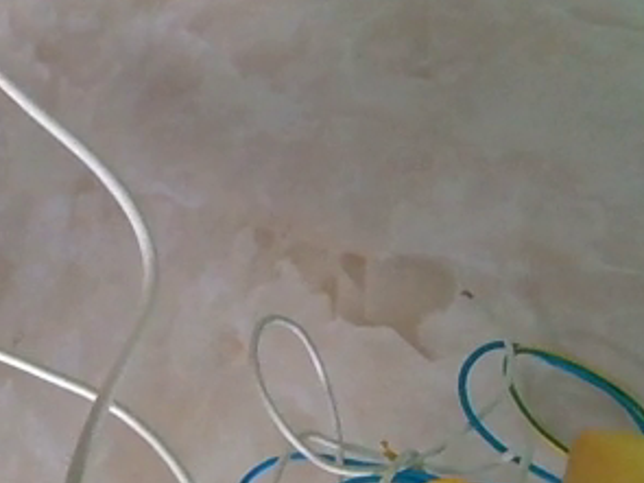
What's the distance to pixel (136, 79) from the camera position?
Depth: 14.1 in.

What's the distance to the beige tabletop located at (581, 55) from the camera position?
Depth: 10.4 in.

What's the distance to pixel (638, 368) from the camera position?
Depth: 8.8 in.

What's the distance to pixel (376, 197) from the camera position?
Depth: 10.9 in.

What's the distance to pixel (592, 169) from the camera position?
Depth: 9.8 in.

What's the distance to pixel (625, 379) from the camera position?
Depth: 8.8 in.

